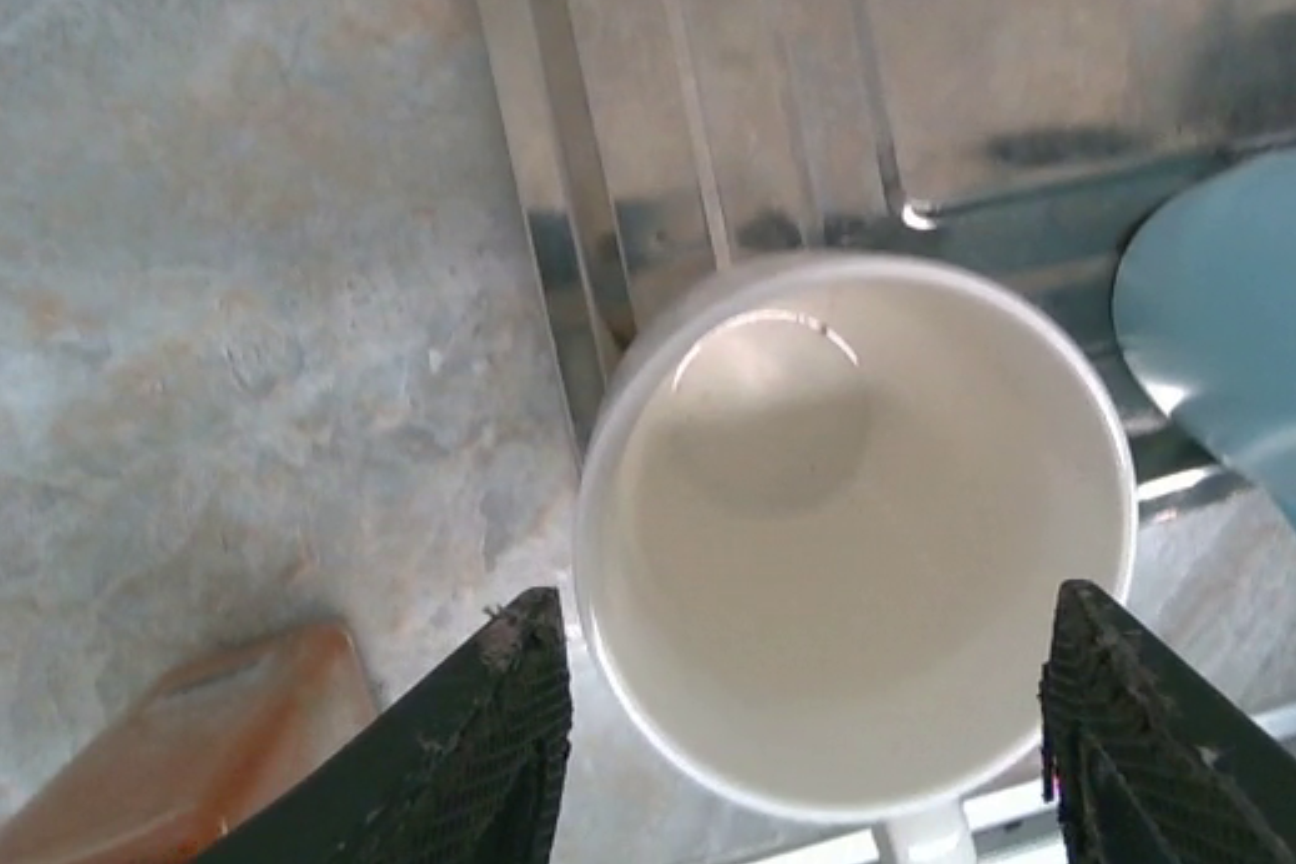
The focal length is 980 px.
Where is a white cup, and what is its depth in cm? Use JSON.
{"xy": [847, 533], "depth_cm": 21.1}
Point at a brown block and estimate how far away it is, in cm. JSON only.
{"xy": [186, 772], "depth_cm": 15.7}
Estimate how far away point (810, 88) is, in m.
0.235
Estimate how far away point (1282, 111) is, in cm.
26.0
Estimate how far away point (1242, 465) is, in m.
0.209
